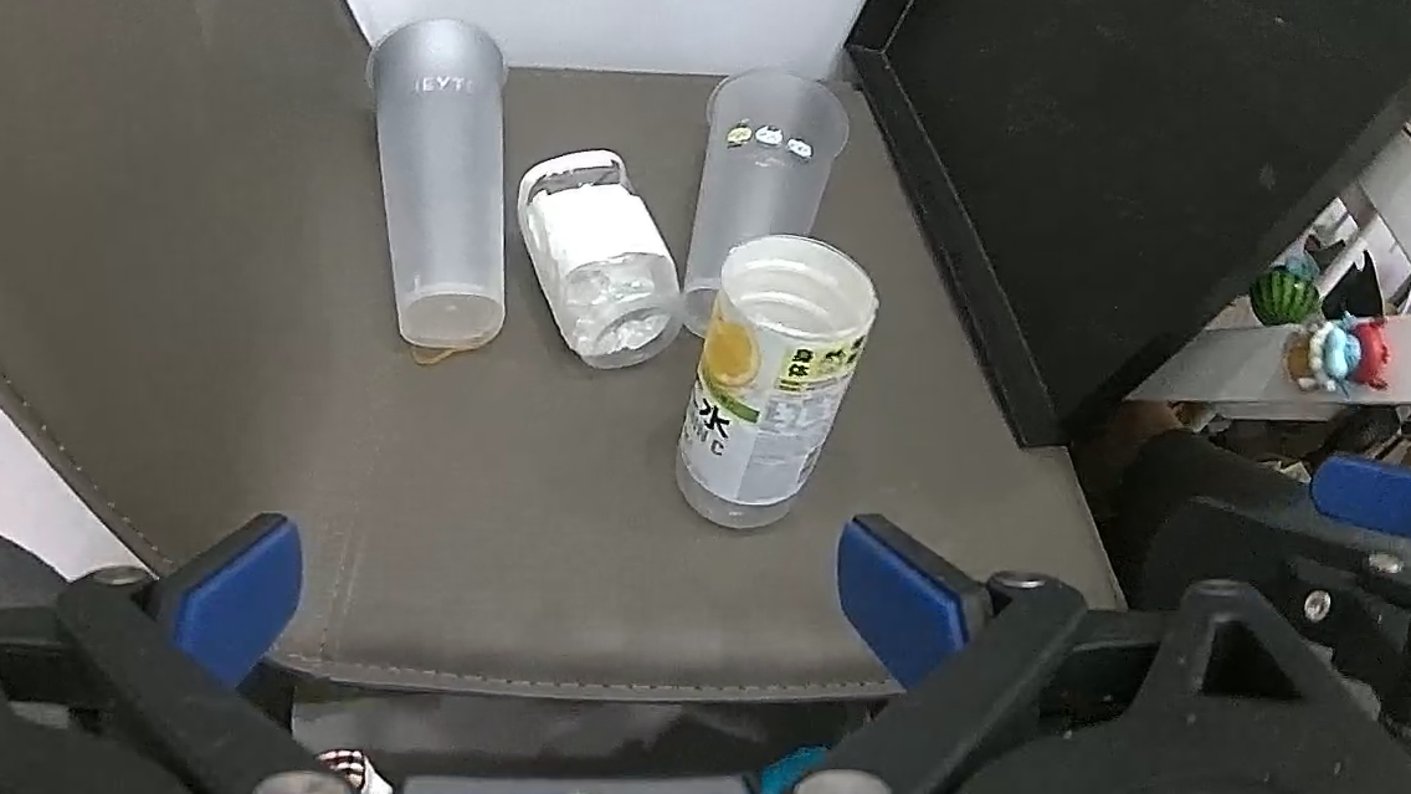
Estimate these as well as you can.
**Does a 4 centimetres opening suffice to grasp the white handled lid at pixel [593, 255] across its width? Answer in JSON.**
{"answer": false}

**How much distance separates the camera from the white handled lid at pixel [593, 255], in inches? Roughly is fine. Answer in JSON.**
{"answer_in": 17}

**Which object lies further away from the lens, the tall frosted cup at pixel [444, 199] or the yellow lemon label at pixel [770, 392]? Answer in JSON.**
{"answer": "tall frosted cup"}

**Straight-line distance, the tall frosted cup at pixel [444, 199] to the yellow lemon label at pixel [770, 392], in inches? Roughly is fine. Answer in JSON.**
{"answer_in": 8}

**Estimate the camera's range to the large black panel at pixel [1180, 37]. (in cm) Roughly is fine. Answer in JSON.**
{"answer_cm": 37}

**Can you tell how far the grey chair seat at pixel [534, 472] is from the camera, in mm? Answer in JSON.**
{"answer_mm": 415}

